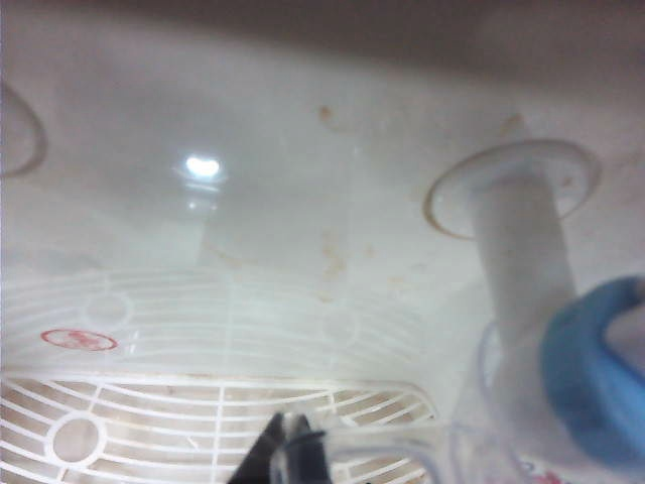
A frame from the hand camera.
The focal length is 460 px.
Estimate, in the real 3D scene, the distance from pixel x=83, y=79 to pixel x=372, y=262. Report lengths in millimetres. 76 millimetres
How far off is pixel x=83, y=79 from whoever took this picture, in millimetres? Roughly 68 millimetres.
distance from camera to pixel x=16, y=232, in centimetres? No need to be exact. It's 10 centimetres away.
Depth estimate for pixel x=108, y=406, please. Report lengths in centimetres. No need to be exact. Close to 21 centimetres.
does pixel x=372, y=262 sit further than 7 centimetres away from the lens yes
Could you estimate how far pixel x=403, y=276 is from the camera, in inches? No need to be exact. Pixel x=403, y=276 sits about 5 inches away.
